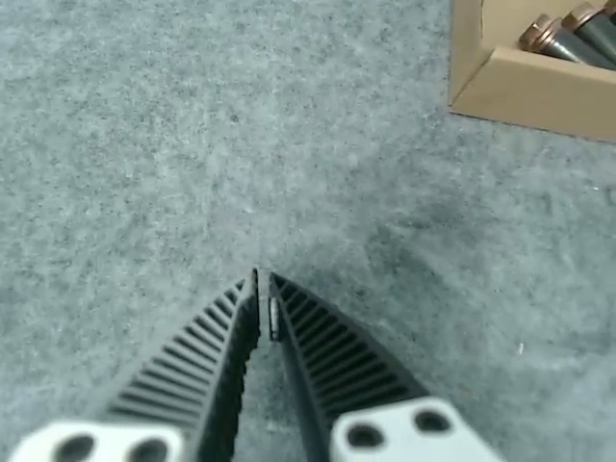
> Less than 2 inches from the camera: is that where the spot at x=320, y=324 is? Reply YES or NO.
NO
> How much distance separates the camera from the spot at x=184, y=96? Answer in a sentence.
From the lens, the spot at x=184, y=96 is about 7.3 inches away.
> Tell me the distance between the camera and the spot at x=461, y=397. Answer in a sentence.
From the viewpoint of this photo, the spot at x=461, y=397 is 5.9 inches away.
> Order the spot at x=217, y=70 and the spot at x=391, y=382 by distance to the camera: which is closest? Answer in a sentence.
Of the spot at x=391, y=382 and the spot at x=217, y=70, the one nearer the lens is the spot at x=391, y=382.
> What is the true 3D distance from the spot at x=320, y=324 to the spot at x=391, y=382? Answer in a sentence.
The straight-line distance between the spot at x=320, y=324 and the spot at x=391, y=382 is 1.0 inches.
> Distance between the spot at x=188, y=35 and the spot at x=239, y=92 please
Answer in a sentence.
Going straight from the spot at x=188, y=35 to the spot at x=239, y=92 covers 1.5 inches.
